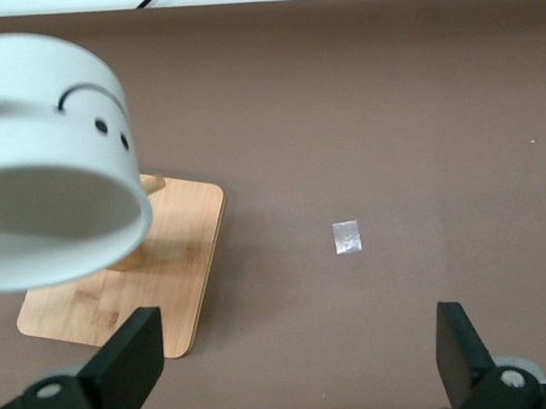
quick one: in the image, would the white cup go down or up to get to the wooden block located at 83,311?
down

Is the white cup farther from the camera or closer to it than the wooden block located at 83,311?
closer

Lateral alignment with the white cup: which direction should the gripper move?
left

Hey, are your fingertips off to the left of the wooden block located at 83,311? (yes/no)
no

